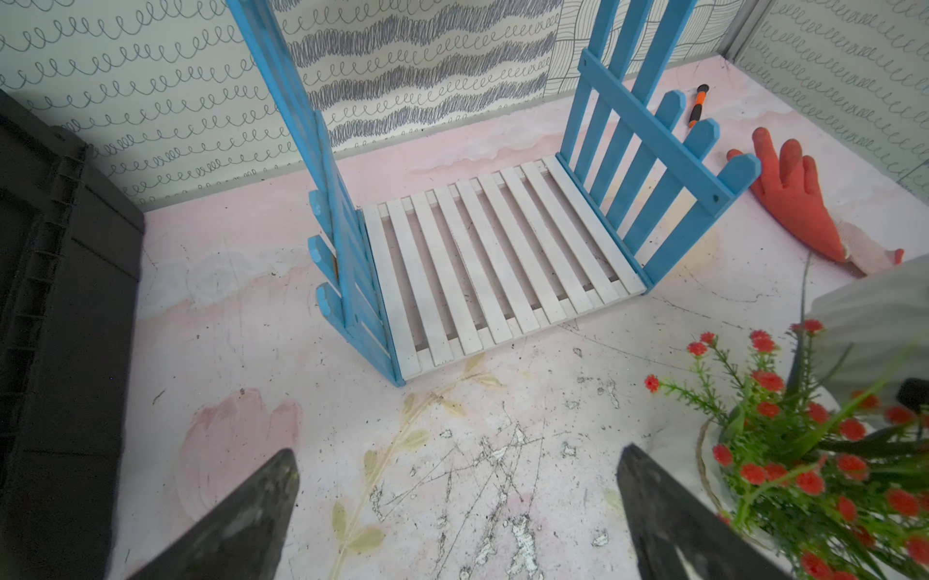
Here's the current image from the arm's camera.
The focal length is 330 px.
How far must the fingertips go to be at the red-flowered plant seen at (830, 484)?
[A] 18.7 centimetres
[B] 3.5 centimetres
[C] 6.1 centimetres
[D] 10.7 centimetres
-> [A]
